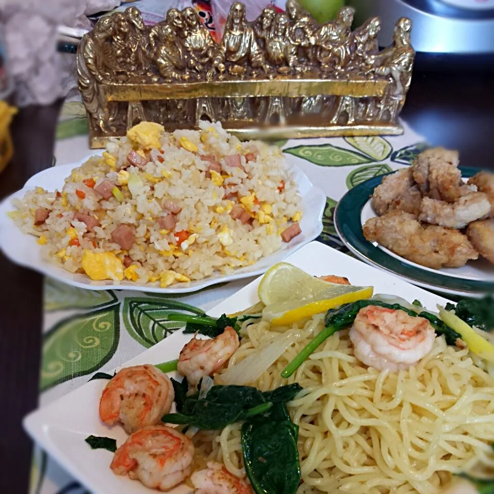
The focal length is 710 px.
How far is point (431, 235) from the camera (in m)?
0.499
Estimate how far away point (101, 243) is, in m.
0.513
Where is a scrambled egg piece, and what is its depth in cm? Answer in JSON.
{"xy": [102, 265], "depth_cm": 49.1}
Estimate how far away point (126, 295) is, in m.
0.500
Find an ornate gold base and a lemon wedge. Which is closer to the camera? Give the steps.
Ornate gold base: pixel (287, 134), depth: about 73.0 cm
Lemon wedge: pixel (301, 294), depth: about 43.9 cm
Depths: 43.9 < 73.0
Answer: lemon wedge
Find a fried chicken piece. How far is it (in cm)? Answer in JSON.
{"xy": [420, 241], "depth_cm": 50.0}
